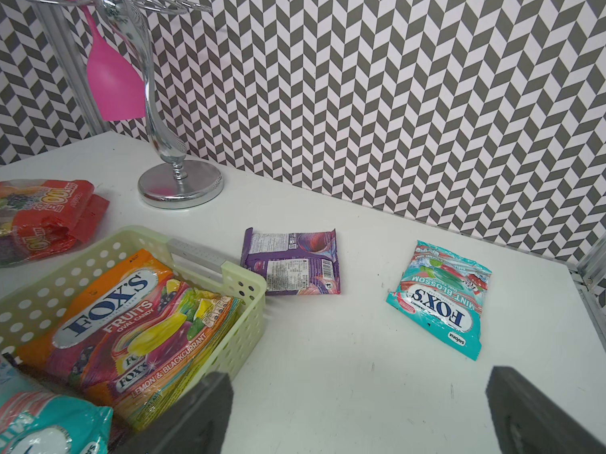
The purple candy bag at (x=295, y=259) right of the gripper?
no

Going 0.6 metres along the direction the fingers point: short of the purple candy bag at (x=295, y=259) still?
no

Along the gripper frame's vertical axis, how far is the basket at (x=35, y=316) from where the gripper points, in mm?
For the arm to point straight at the basket at (x=35, y=316), its up/down shift in the end effector's frame is 122 millimetres down.

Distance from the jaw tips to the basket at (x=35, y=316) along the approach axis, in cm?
15.1 centimetres or so.

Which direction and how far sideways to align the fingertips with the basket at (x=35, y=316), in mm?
Something like 329 millimetres to the left.

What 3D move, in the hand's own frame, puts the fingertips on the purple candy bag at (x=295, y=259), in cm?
Go 7.5 centimetres to the left, 14.8 centimetres down and 29.4 centimetres forward.

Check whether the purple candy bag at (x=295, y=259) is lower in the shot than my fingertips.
No.

